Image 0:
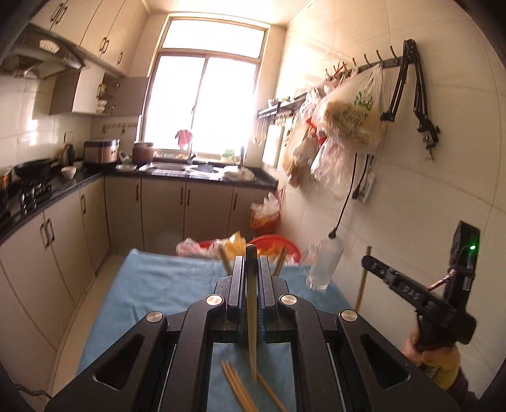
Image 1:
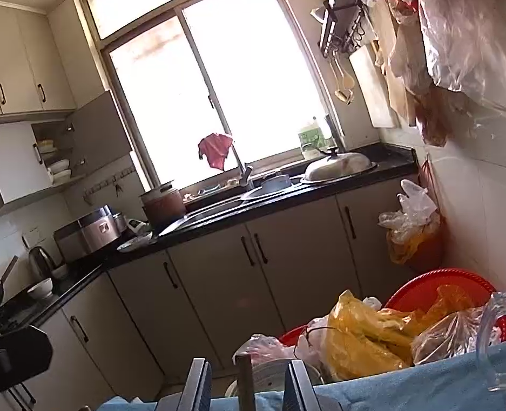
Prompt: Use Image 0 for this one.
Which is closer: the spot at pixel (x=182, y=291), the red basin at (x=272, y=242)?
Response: The spot at pixel (x=182, y=291).

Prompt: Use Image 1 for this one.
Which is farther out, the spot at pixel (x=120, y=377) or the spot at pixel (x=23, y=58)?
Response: The spot at pixel (x=23, y=58).

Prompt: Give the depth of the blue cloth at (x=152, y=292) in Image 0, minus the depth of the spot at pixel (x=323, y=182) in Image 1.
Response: -85.9 cm.

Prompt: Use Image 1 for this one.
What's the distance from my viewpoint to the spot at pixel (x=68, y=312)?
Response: 114.8 cm.

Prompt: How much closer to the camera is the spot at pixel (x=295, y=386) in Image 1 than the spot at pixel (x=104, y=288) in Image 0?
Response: 99.0 cm.

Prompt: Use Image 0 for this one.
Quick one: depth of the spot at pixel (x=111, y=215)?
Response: 135.6 cm.

